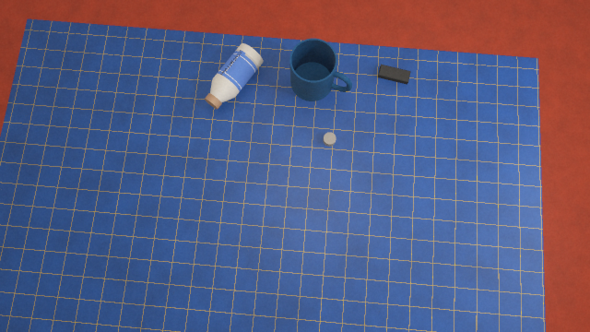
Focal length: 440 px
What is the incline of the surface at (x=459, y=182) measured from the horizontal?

0 degrees

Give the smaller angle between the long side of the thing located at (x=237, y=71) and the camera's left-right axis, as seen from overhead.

54 degrees

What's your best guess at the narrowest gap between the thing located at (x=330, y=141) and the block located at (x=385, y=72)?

5.7 in

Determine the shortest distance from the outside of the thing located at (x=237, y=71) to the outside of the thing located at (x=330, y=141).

6.9 in

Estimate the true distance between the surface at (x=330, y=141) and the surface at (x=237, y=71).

8.3 in

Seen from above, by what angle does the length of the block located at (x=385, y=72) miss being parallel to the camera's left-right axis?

15 degrees

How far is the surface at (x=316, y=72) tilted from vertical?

90 degrees

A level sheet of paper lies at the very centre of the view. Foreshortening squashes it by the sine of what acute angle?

78 degrees

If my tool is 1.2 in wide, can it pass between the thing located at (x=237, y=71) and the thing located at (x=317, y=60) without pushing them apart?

yes

